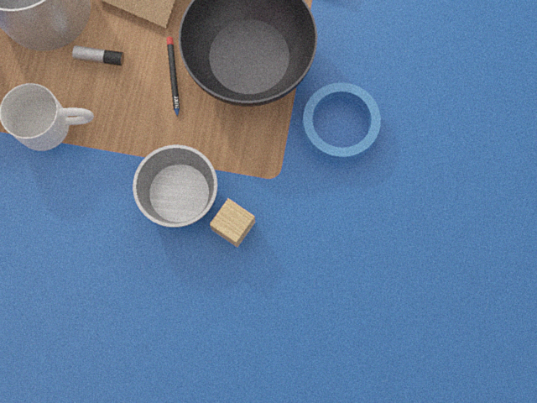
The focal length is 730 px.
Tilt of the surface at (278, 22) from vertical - 48°
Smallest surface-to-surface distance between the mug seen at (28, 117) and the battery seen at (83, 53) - 6.3 cm
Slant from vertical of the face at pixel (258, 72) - 90°
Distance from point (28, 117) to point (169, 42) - 21.0 cm
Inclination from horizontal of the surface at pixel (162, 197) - 0°
